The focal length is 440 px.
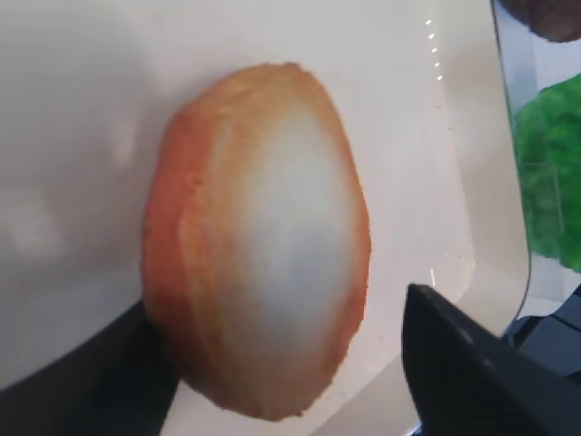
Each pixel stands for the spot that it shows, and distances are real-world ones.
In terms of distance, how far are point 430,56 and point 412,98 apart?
0.021m

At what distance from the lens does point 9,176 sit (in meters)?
0.109

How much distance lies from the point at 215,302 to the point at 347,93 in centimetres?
10.8

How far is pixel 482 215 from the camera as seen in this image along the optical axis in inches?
8.63

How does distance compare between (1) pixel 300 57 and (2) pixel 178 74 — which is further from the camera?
(1) pixel 300 57

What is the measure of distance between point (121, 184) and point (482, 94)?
6.11 inches

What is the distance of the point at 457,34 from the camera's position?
19.2cm

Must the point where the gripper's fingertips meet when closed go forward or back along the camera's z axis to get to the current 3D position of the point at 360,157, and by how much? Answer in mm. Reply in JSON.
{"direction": "forward", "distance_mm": 54}

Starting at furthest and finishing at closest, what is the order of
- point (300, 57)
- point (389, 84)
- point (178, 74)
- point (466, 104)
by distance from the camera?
point (466, 104) → point (389, 84) → point (300, 57) → point (178, 74)

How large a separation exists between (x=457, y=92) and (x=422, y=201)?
5.1 cm

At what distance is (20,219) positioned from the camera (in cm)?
11.1

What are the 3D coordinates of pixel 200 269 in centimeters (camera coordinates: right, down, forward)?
(-1.7, 1.3, 8.3)

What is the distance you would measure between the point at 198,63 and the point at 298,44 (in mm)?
38

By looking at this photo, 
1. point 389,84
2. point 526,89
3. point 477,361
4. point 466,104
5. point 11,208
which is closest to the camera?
point 477,361

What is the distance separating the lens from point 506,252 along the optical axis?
0.222 metres

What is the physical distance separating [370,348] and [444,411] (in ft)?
0.321

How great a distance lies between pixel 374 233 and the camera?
0.607 feet

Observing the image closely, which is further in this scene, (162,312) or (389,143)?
(389,143)

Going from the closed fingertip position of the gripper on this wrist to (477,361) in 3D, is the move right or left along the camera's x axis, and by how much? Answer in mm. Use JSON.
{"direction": "right", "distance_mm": 33}

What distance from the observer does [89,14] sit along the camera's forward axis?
0.375 ft

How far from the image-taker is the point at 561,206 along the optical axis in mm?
243

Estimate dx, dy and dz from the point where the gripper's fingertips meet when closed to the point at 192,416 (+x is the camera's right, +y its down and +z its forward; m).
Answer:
(-0.033, 0.043, 0.025)

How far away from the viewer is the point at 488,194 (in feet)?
0.701

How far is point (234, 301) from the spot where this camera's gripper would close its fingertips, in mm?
38

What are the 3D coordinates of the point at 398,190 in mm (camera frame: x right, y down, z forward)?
(46, -3, 190)

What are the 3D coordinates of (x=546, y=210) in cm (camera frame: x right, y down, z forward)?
(13.6, 0.6, 23.9)
